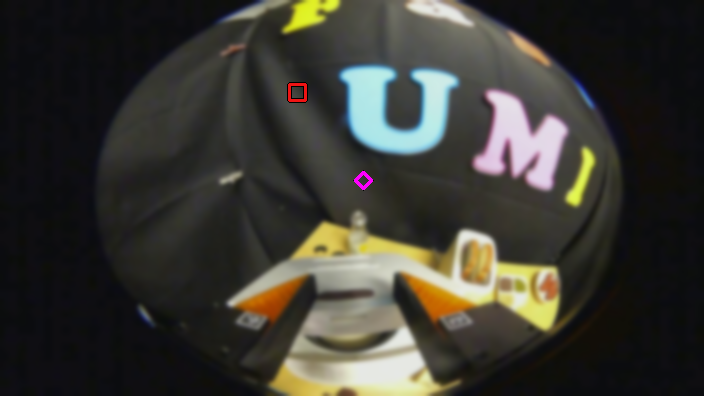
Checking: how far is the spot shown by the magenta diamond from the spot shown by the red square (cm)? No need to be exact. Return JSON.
{"value_cm": 41}
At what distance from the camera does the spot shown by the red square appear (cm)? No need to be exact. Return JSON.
{"value_cm": 46}
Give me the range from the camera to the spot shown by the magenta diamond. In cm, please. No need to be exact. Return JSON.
{"value_cm": 57}
